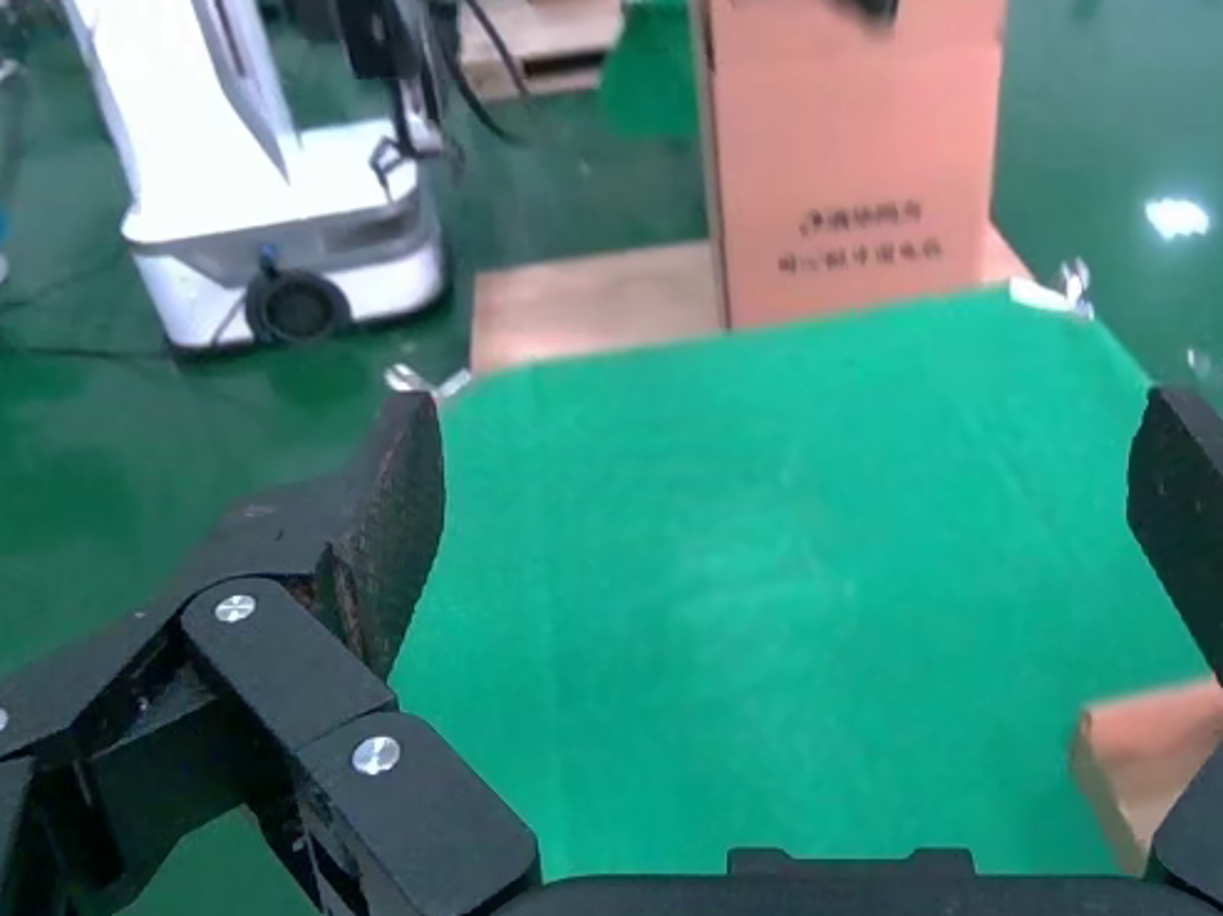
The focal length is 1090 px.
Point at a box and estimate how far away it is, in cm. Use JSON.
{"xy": [844, 103], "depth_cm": 130.0}
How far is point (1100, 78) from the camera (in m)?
2.618
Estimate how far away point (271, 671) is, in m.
0.092
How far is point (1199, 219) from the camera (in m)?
2.085
